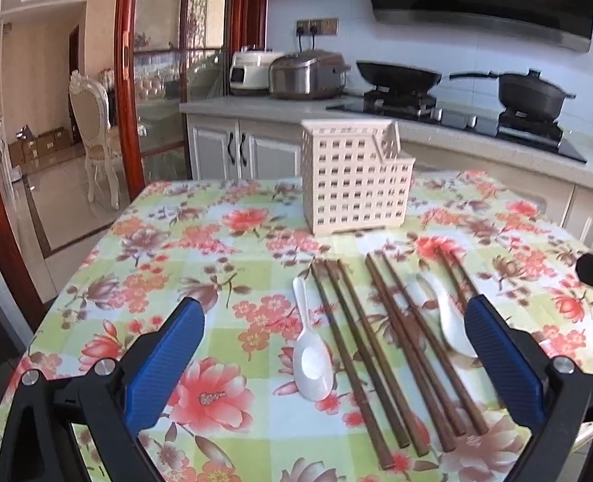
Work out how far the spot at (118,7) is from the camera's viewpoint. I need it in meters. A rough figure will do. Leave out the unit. 0.9
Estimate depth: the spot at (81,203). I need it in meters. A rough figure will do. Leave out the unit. 2.4
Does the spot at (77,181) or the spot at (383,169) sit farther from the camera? spot at (77,181)
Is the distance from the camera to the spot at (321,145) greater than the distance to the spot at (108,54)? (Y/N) N
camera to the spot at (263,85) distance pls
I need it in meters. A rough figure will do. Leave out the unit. 1.3
